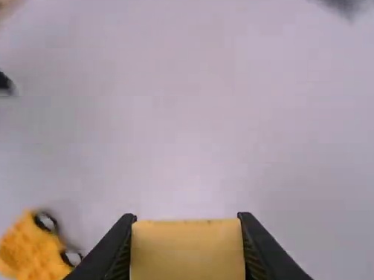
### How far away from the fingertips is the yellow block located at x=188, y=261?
approx. 1.5 centimeters

